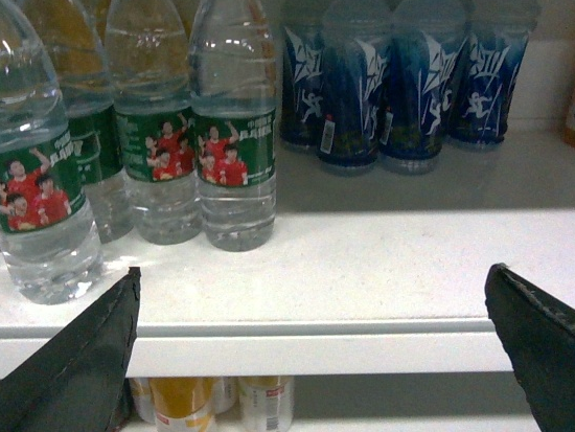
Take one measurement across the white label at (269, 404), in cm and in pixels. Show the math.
Actual size ≈ 6.3 cm
Endpoints: (240, 404), (293, 404)
Size in pixels = 293 - 240 = 53 px
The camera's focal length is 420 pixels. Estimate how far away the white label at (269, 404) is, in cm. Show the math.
Distance from the camera = focal length * actual size / size in pixels = 420 * 6.3 / 53 = 49.9 cm
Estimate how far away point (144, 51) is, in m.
0.286
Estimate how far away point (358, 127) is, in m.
0.445
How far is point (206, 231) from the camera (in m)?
0.355
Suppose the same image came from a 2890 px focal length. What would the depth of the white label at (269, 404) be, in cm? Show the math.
Distance from the camera = focal length * actual size / size in pixels = 2890 * 6.3 / 53 = 343.5 cm
